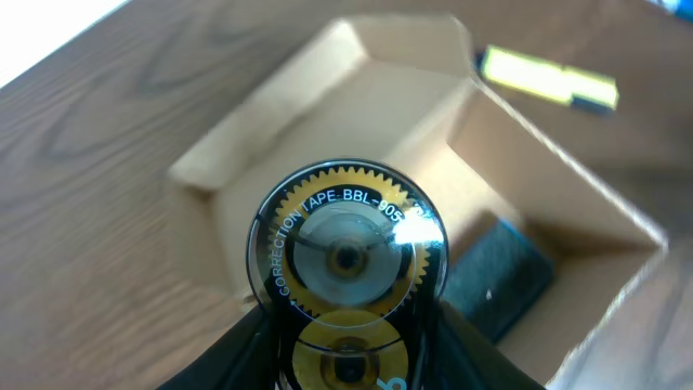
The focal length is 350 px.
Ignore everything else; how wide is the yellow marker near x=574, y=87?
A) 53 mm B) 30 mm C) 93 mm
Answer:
B
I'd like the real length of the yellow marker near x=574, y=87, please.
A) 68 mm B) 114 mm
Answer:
B
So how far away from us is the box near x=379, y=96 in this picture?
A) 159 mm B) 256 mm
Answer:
B
